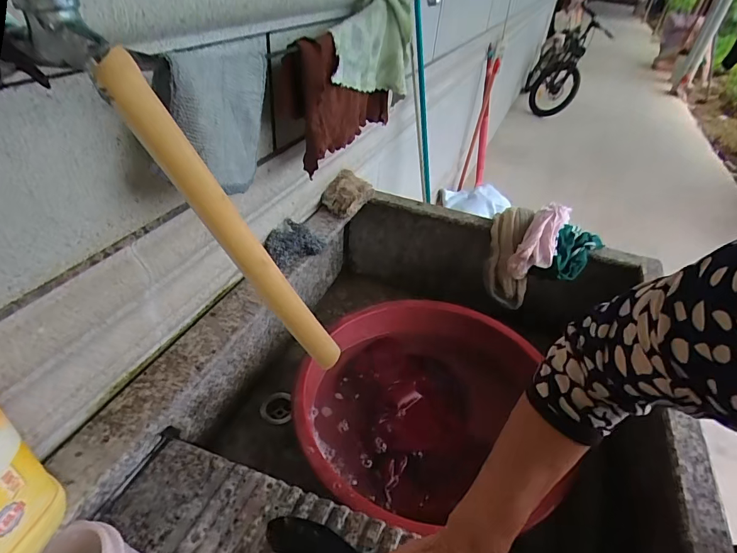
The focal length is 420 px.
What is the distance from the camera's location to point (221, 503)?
1.504 ft

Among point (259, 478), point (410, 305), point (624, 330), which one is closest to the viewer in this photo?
point (624, 330)

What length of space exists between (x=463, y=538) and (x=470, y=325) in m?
0.39

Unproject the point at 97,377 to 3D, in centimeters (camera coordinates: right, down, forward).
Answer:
(-27.0, 10.0, 42.2)

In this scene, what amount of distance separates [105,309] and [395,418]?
0.39 m

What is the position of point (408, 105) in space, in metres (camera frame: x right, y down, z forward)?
(0.097, -0.417, 1.031)

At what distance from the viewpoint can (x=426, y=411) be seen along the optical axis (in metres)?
0.62

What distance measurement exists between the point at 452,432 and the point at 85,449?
1.432 ft

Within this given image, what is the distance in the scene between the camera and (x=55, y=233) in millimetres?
350

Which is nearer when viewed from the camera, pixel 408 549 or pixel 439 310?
pixel 408 549

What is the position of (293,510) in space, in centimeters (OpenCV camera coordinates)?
(-8.0, 24.8, 44.9)

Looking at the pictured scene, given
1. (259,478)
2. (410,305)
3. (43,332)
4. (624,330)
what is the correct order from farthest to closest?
(410,305) → (259,478) → (43,332) → (624,330)

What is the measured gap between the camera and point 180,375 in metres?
0.48

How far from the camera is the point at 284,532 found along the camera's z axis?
0.41 metres

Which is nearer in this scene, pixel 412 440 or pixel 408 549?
pixel 408 549

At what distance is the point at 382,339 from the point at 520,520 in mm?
386

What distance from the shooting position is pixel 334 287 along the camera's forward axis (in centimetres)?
93.1

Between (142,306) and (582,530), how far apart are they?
625 millimetres

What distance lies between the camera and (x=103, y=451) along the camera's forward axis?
1.324 feet

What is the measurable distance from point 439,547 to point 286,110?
1.654 feet

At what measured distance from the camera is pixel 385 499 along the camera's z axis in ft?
1.71

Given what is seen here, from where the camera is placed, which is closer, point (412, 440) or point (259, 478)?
point (259, 478)

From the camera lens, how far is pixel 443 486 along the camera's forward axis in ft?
1.76
